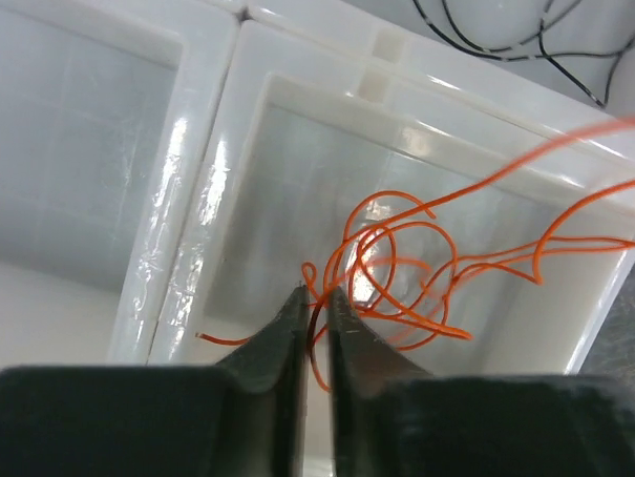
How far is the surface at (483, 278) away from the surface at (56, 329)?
20.2cm.

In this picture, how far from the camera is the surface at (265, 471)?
6.2cm.

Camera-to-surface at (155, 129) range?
17.1cm.

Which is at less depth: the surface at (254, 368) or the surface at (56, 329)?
The surface at (254, 368).

